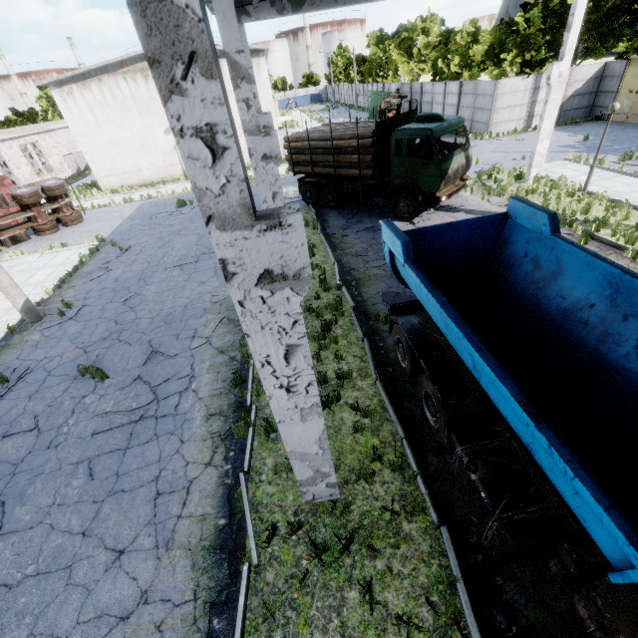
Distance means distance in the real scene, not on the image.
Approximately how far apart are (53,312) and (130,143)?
70.0 feet

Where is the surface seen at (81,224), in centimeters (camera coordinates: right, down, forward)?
(-1594, -632, 2139)

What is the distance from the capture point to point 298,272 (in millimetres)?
2840

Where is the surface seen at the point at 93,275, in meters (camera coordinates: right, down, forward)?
(-10.17, -1.95, 14.38)

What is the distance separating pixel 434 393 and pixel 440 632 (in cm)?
309

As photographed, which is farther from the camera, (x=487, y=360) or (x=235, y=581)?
(x=235, y=581)

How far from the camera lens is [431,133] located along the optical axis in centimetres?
1176

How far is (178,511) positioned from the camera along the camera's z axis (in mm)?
5621

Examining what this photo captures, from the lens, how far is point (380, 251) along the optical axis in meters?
12.5

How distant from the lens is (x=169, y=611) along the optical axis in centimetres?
453

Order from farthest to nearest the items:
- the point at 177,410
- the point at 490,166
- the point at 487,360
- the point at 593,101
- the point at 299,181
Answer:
the point at 593,101 → the point at 490,166 → the point at 299,181 → the point at 177,410 → the point at 487,360

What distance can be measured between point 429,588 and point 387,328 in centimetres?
561

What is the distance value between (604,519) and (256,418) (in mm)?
5843

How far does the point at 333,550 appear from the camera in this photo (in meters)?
4.86

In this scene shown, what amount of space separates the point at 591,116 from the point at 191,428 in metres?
36.7

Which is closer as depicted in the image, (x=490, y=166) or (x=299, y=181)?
(x=299, y=181)

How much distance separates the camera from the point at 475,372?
418 cm

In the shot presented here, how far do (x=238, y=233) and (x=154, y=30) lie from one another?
1.25m

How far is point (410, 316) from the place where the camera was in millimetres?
6809

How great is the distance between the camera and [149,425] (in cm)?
723

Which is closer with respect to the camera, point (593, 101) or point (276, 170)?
point (276, 170)

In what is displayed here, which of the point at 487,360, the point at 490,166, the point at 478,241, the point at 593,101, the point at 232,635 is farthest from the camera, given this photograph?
the point at 593,101

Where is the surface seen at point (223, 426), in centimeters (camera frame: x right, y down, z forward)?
(-205, 231, 686)
